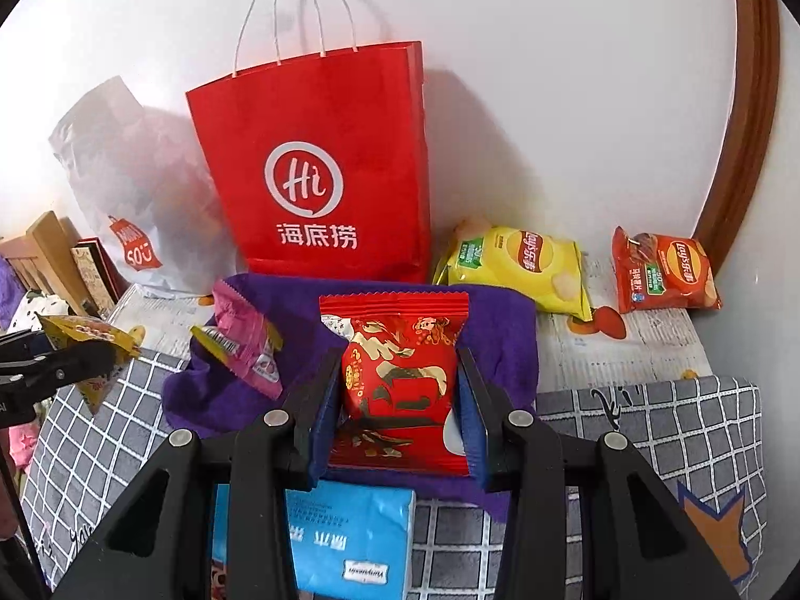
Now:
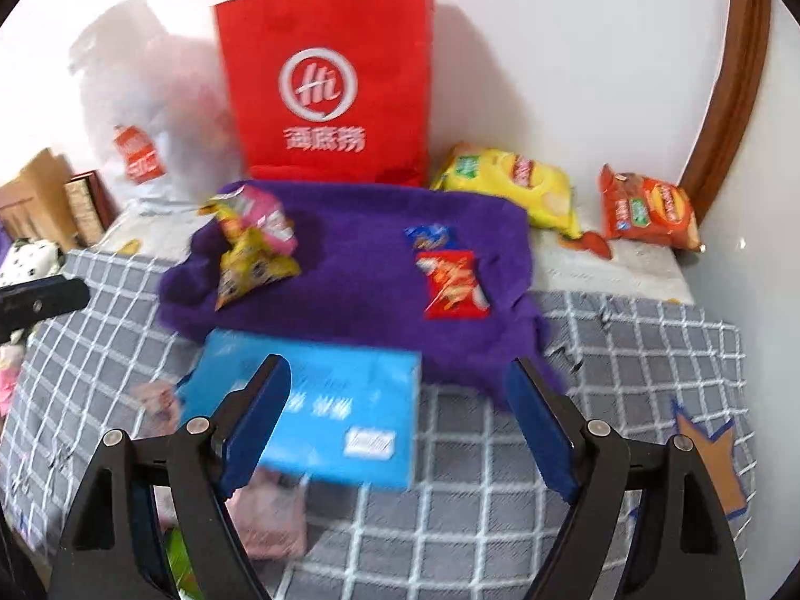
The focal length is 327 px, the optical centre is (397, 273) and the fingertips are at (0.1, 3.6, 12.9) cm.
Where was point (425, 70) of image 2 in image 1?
[415, 156]
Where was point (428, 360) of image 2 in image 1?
[425, 487]
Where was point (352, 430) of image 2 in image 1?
[348, 562]
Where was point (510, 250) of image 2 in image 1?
[515, 348]
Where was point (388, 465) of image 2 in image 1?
[384, 588]
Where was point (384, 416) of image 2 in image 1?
[379, 548]
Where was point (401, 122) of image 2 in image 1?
[394, 217]
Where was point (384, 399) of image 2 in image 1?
[378, 536]
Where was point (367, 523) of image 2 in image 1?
out of view
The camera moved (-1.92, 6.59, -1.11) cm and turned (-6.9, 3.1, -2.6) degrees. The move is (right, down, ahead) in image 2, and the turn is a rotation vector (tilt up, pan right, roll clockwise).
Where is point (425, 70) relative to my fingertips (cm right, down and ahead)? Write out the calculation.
Match in image 1: (415, 156)
Lens distortion: too large to triangulate
Estimated depth ≈ 26.2 cm
Right of the camera ≈ 2.5 cm
Down from the camera ≈ -19.0 cm
From the fingertips = (right, down, depth) − fingertips = (2.5, -19.0, 26.2) − (0.1, 3.6, 12.9) = (2.4, -22.6, 13.3) cm
Between the fingers? no
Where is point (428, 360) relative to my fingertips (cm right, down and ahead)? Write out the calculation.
Match in image 1: (425, 487)
Lens distortion: too large to triangulate
Estimated depth ≈ 22.1 cm
Right of the camera = (x − centre x) × depth / focal length = (428 − 397) × 22.1 / 327 = 2.1 cm
Down from the camera = (y − centre y) × depth / focal length = (360 − 273) × 22.1 / 327 = 5.9 cm
From the fingertips = (right, down, depth) − fingertips = (2.1, 5.9, 22.1) − (0.1, 3.6, 12.9) = (2.0, 2.3, 9.2) cm
Between the fingers? no
